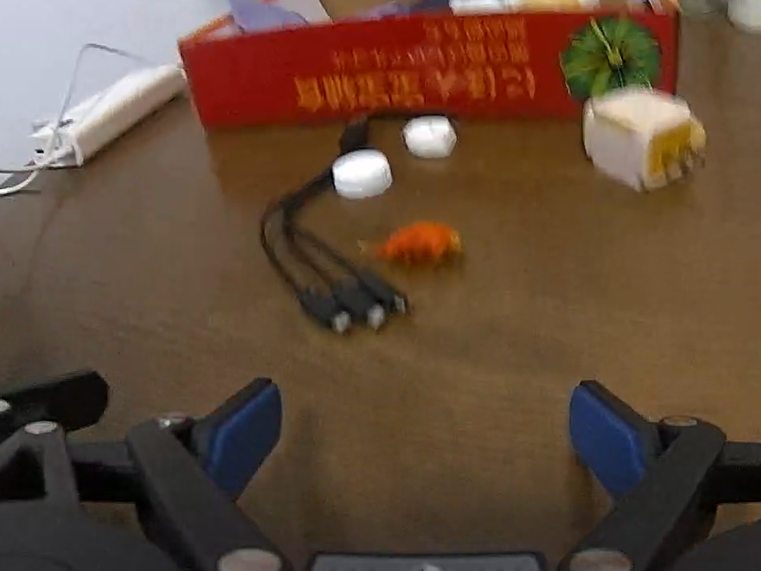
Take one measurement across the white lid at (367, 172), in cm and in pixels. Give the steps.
Real size ≈ 3.0 cm
Endpoints: (333, 180), (390, 168)
Size in pixels = sqrt((390 - 333)^2 + (180 - 168)^2) = 58 px
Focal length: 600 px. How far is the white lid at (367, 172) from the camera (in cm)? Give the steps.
Depth = focal length * real size / size in pixels = 600 * 3.0 / 58 = 31.0 cm
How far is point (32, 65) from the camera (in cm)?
103.5
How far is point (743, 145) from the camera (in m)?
0.298
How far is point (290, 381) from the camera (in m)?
0.199
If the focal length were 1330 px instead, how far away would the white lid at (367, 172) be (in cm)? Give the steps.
Depth = focal length * real size / size in pixels = 1330 * 3.0 / 58 = 68.8 cm
